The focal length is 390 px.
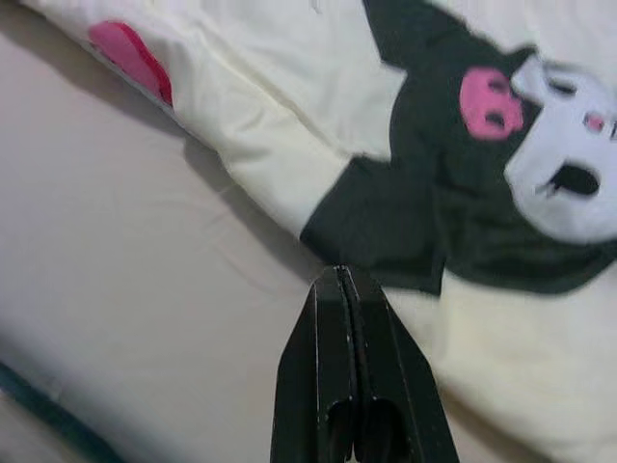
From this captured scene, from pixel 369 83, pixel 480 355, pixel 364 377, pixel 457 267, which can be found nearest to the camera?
pixel 364 377

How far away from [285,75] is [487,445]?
7.54 inches

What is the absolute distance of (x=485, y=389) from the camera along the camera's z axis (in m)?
0.149

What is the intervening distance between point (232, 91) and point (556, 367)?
7.38 inches

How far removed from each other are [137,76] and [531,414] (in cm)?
23.9

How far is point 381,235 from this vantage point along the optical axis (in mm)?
173

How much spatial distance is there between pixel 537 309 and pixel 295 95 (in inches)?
5.84

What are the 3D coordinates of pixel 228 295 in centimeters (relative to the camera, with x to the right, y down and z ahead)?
(-3.9, 3.3, 18.6)

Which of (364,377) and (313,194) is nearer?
(364,377)

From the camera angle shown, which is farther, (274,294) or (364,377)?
(274,294)

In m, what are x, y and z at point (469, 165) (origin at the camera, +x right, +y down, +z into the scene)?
(0.077, -0.030, 0.191)

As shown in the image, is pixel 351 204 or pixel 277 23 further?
pixel 277 23

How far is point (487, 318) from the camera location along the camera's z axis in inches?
6.27

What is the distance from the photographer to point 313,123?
193mm

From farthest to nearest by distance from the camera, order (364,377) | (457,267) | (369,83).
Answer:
(369,83), (457,267), (364,377)

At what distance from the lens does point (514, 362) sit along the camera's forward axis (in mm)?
150

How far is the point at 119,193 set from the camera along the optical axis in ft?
0.681

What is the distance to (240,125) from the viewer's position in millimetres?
189

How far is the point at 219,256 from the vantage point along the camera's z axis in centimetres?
19.5

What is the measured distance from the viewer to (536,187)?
185 millimetres

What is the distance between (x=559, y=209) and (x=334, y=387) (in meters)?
0.166

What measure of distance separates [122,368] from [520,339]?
170 mm

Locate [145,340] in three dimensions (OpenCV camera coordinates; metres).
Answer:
(-0.076, 0.052, 0.177)
